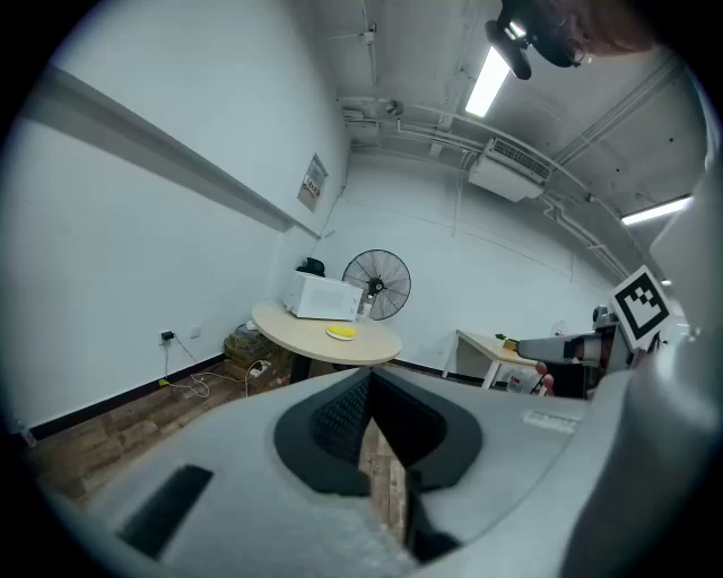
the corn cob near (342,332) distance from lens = 0.91 metres
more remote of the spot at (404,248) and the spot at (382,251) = the spot at (404,248)
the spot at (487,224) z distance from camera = 2.19 metres
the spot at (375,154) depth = 2.32 metres
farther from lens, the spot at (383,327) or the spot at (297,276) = the spot at (383,327)
